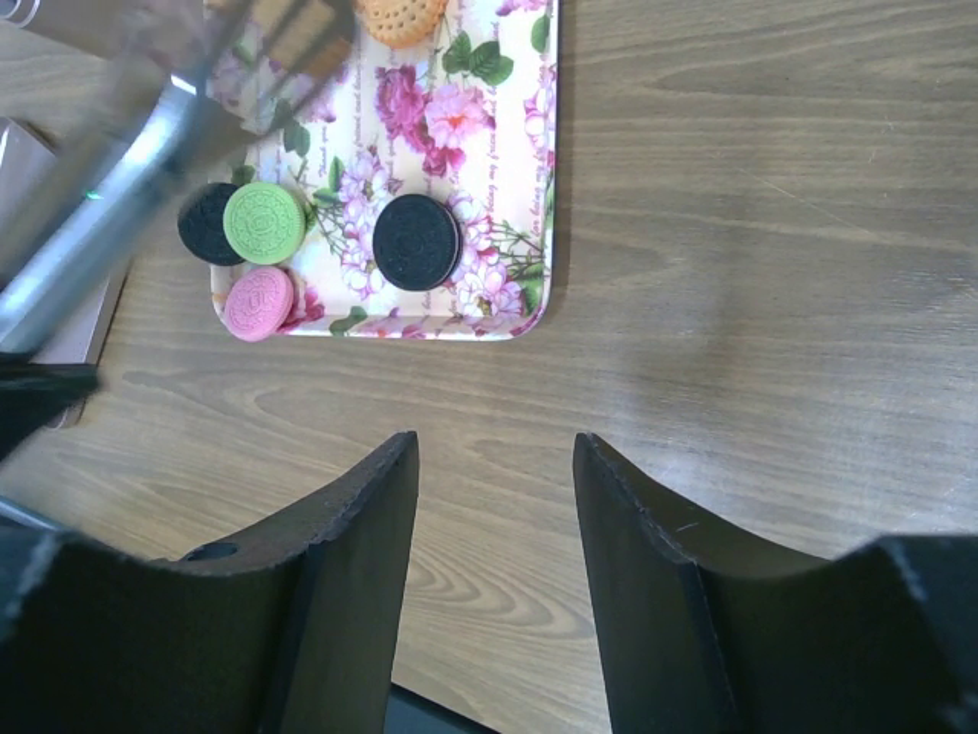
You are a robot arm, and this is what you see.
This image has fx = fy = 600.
Which lies at a greater distance from the gripper's fingertips, the black round cookie at (416, 233) or the green round cookie at (263, 214)?
Answer:
the green round cookie
To get to the black round cookie at (416, 233) in this view, which way must the pink round cookie at (260, 298) slide, left or right?
Answer:
right
If the gripper moves 31cm forward, will its fingertips undershoot the pink round cookie at (260, 298)? Reply YES or NO.
Answer:
NO
